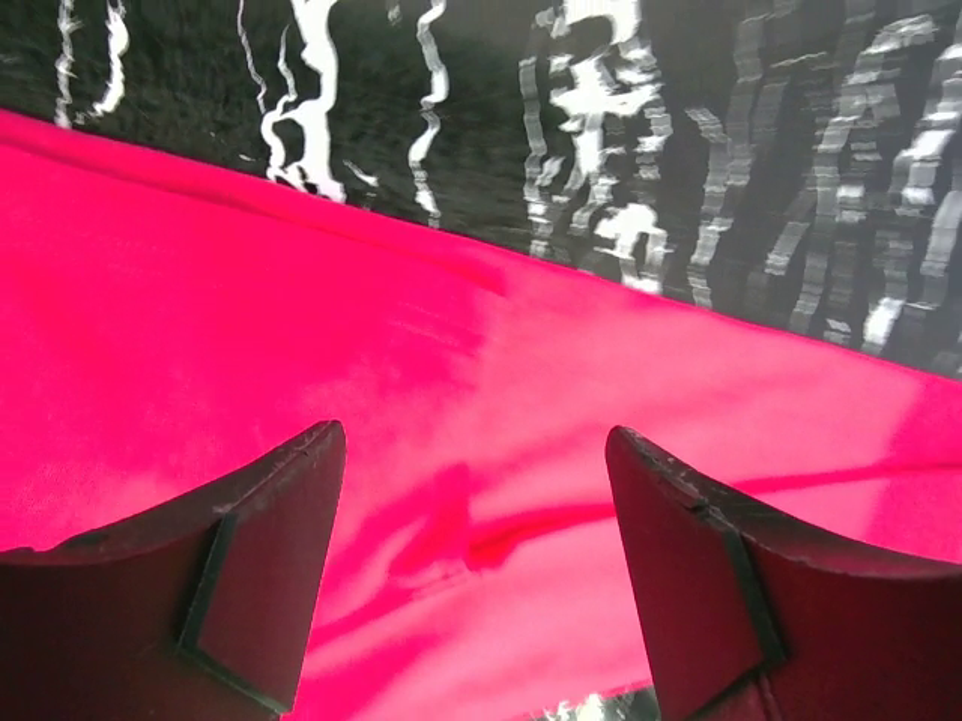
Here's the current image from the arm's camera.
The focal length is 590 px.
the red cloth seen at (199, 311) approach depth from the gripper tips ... 4.7 cm
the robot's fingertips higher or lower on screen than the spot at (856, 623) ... higher
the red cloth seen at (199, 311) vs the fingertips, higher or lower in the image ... higher
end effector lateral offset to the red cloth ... 8.6 cm to the left
